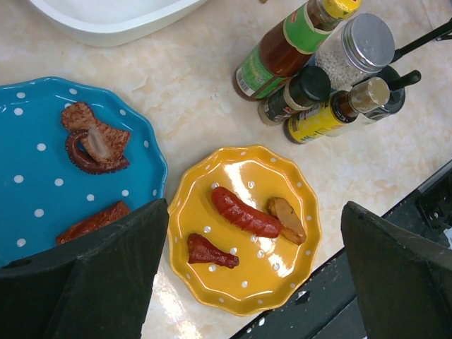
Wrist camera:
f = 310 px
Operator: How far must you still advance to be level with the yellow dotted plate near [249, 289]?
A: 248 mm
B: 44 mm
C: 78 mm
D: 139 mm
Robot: B
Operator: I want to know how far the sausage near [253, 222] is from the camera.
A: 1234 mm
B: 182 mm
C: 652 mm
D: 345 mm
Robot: D
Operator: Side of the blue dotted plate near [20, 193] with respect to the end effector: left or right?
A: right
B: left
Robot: B
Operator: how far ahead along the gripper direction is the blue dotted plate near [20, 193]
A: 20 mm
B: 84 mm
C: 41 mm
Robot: B
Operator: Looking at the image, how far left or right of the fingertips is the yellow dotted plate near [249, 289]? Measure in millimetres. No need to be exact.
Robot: left: 2 mm
